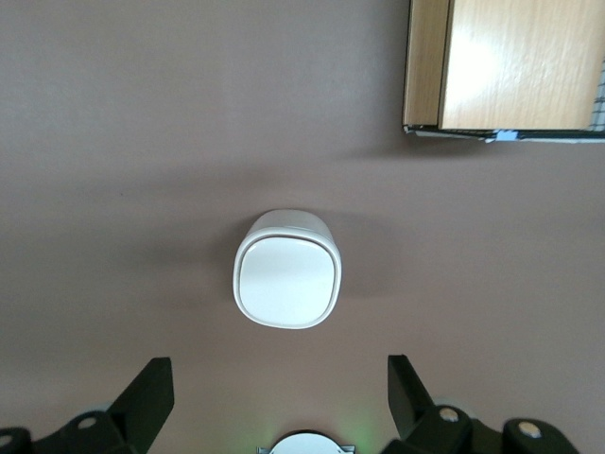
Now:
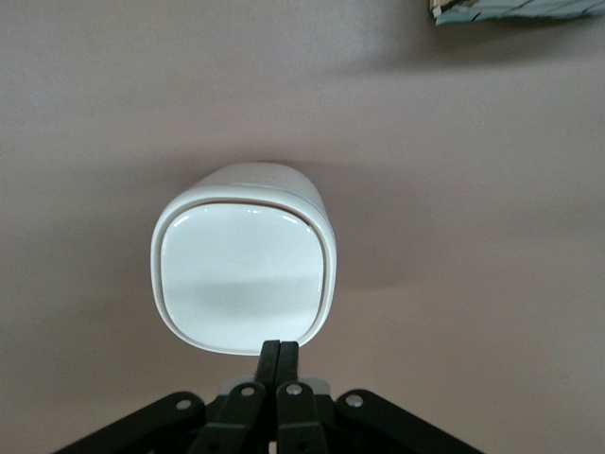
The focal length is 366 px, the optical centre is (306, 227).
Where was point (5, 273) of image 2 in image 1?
[110, 274]
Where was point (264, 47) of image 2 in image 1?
[300, 139]
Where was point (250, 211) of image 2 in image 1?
[295, 243]
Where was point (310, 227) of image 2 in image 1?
[329, 254]
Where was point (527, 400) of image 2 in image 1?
[470, 384]
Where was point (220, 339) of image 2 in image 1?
[270, 317]
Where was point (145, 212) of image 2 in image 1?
[212, 237]
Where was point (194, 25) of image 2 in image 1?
[258, 124]
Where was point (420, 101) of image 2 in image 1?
[396, 176]
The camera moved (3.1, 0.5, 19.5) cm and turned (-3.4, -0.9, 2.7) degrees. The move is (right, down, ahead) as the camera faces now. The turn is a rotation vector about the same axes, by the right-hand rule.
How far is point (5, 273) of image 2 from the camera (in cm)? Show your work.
Same point in image 1: (110, 274)
Lens distortion: small
With the camera's turn undone = (110, 274) rotated by (3.4, 0.9, -2.7) degrees = (120, 261)
Parallax in x = 120 - 5 = 115 px
Pixels from centre = 120 - 306 = -186 px
Depth = (focal length × move right - pixels from centre × move ahead) / parallax = (366 × 3.1 - (-186) × 19.5) / 115 = (1134.6 - (-3627)) / 115 = 4761.6 / 115 = 41.4 cm
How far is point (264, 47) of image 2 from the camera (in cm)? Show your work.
Same point in image 1: (300, 139)
Lens distortion: small
With the camera's turn undone = (300, 139) rotated by (3.4, 0.9, -2.7) degrees = (301, 116)
Parallax in y = 116 - 47 = 69 px
Pixels from centre = 116 - 227 = -111 px
Depth = (focal length × move down - pixels from centre × move ahead) / parallax = (366 × 0.5 - (-111) × 19.5) / 69 = (183 - (-2164.5)) / 69 = 2347.5 / 69 = 34.0 cm
